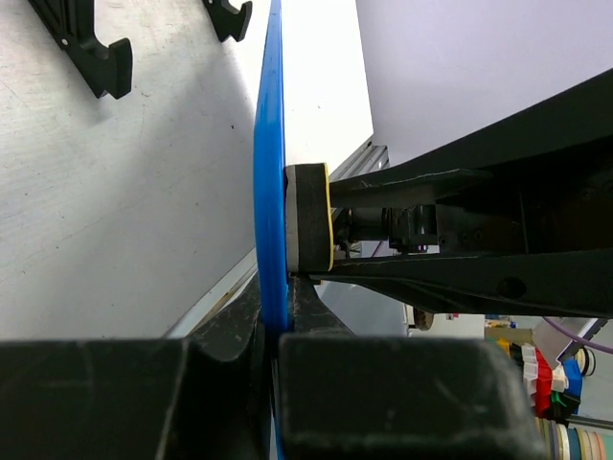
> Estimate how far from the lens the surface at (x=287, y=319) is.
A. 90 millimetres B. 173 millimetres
A.
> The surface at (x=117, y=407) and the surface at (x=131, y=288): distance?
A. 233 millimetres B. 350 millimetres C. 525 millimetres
A.
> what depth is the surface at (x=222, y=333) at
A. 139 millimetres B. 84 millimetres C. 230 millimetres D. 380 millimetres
B.
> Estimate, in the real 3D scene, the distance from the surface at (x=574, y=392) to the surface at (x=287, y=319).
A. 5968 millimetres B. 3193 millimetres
B.
